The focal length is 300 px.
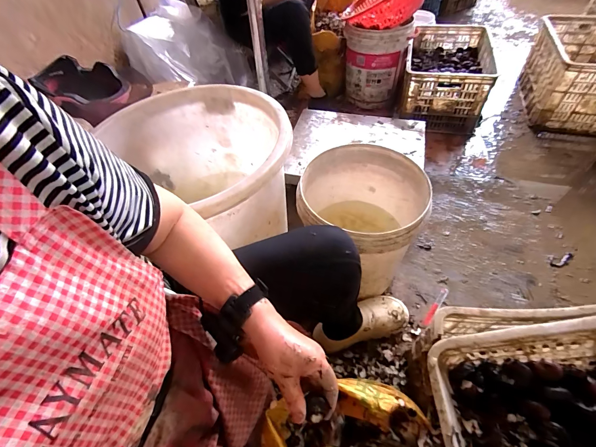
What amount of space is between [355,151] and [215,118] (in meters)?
0.393

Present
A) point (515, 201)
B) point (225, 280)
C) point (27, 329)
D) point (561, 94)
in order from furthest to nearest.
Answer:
point (561, 94) → point (515, 201) → point (225, 280) → point (27, 329)

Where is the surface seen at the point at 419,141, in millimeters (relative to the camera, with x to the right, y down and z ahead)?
(471, -316, 1174)

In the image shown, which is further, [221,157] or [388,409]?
[221,157]

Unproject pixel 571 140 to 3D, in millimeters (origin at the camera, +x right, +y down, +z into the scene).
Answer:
(1232, -374, 1369)

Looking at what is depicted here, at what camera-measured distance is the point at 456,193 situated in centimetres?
117.0

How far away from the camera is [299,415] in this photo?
0.353 m

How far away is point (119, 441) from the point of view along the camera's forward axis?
0.890 ft

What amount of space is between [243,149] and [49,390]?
2.566 feet

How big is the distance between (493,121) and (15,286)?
175.7cm

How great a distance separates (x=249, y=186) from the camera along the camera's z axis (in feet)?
1.764

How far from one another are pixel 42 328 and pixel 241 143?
30.27 inches

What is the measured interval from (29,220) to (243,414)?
1.334 ft

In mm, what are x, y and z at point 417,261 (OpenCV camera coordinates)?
(390, 125, 991)

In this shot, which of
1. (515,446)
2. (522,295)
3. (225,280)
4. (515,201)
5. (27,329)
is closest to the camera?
(27,329)

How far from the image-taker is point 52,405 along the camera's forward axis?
19.9 cm

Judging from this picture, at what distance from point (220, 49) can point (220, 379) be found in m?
1.436

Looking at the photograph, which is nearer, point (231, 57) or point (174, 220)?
point (174, 220)

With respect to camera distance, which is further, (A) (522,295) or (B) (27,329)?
(A) (522,295)

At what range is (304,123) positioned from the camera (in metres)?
1.281

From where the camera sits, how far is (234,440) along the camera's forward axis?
0.445m

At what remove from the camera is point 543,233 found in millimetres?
1049

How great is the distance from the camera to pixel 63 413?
0.661 ft
